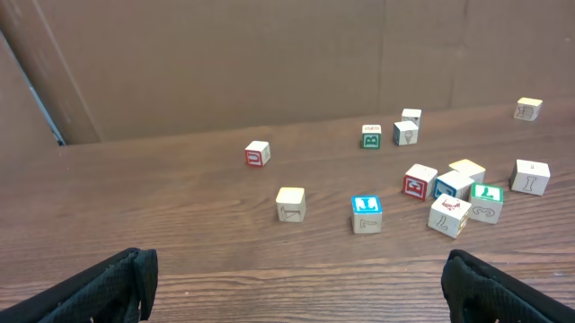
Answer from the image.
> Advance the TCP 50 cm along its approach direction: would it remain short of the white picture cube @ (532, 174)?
Nope
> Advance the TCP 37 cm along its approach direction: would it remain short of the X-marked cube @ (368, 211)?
Nope
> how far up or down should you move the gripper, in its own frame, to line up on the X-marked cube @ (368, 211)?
0.112 m down
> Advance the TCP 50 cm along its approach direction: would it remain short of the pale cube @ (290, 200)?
Nope
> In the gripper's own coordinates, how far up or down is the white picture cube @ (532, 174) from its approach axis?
0.090 m down
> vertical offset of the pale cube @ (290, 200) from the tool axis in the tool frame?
0.118 m down
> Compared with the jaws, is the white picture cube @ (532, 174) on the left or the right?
Right
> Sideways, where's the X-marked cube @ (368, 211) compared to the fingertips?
0.086 m right
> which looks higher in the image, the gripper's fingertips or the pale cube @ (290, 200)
The pale cube @ (290, 200)
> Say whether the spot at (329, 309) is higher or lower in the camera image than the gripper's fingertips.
Lower
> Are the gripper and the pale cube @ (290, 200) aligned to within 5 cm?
Nope
